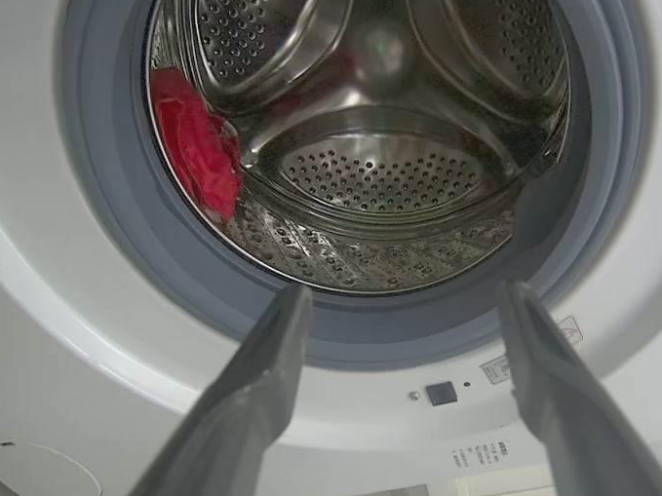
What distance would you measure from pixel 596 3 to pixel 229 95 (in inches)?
21.09

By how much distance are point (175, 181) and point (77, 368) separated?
0.163 metres

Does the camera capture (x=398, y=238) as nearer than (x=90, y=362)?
No

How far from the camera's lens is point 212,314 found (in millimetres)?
373

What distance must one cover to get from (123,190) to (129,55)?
8.6 cm

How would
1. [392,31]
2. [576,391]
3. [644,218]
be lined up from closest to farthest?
[576,391], [644,218], [392,31]

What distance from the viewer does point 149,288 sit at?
374 millimetres

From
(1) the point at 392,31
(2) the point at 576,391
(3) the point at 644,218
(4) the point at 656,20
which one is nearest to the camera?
(2) the point at 576,391

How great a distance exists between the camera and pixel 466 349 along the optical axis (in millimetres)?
359

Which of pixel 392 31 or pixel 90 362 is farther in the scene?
pixel 392 31

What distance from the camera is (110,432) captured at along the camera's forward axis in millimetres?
435

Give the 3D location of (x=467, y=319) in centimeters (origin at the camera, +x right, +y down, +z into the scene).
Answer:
(10.2, 5.4, 35.0)

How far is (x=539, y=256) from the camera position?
12.88 inches

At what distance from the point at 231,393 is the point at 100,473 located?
0.474 meters

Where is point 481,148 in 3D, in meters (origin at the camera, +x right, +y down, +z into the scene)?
(0.211, -0.141, 0.662)

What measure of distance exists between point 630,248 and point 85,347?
0.399m

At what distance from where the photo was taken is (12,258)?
36.3 cm

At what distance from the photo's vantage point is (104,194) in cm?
33.5

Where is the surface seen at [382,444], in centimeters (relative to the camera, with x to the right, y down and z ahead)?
(4.4, 17.0, 40.5)

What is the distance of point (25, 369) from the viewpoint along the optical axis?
40.8 cm

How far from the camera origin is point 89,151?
32.2cm

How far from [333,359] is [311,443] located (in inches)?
3.48

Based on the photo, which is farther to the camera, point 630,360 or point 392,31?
point 392,31
